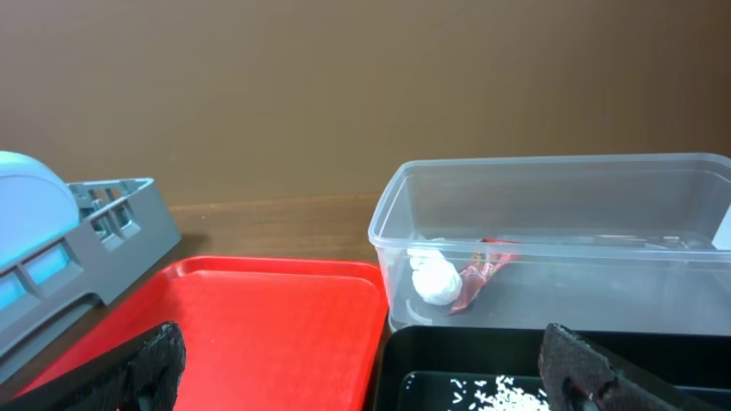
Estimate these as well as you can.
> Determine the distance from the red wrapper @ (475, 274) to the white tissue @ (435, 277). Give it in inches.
1.3 inches
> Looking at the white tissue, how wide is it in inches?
1.5 inches
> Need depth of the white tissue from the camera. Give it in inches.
11.8 inches
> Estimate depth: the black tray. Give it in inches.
11.7 inches
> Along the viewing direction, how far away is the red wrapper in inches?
11.2 inches
